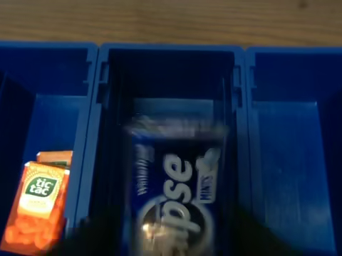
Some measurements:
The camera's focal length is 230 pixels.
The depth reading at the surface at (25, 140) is 22 cm.
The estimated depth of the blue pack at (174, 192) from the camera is 8 cm.
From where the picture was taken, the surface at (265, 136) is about 22 cm away.
